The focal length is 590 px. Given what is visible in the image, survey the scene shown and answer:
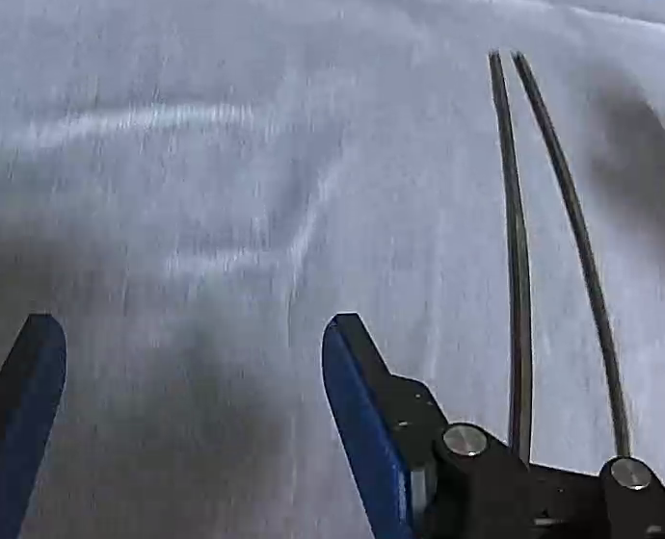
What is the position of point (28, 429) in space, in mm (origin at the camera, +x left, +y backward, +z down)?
(48, -86, 28)

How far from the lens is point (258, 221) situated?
22.9 cm

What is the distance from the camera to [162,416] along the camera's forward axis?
184 mm

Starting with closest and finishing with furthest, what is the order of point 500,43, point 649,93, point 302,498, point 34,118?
point 302,498 < point 34,118 < point 500,43 < point 649,93

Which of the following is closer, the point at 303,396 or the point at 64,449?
the point at 64,449

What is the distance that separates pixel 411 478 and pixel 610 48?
0.437 metres

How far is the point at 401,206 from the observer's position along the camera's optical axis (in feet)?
0.846

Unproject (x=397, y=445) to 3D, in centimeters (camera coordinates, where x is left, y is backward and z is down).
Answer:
(-1.1, -8.7, 2.7)

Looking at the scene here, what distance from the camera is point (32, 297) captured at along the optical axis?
0.183 meters

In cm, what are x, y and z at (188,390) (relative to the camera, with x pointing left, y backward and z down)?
(4.6, -19.1, 4.1)

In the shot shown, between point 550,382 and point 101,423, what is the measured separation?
182 mm

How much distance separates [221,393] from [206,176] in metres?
0.088

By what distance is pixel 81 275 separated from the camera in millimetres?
194

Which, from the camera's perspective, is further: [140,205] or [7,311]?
[140,205]

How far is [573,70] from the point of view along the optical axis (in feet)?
1.210

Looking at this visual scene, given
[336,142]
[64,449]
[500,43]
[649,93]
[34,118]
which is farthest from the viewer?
[649,93]

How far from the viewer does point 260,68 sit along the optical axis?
10.53 inches

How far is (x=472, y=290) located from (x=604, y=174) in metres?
0.141

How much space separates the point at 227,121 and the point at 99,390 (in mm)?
128

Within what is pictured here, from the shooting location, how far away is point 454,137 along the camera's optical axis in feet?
0.958

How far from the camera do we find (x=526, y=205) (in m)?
0.288

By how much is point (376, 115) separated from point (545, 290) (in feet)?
0.382

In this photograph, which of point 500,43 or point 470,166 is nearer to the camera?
point 470,166
